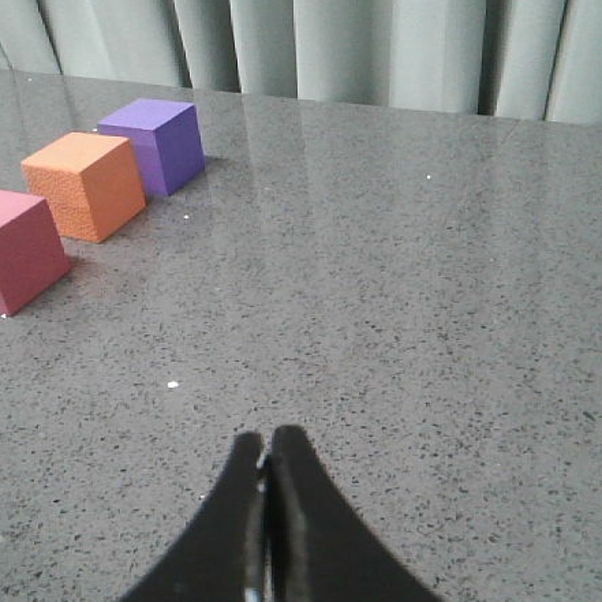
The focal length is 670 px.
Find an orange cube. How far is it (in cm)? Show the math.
Position in the image: (85, 172)
Edges: (62, 136), (116, 228)
Apparent size = √((116 − 62)² + (228 − 136)²) = 107 px
True size ≈ 8.5 cm
Distance from the camera = focal length × true size / apparent size = 670 × 8.5 / 107 = 53.2 cm
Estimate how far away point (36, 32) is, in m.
0.879
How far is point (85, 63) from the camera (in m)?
0.877
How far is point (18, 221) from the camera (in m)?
0.437
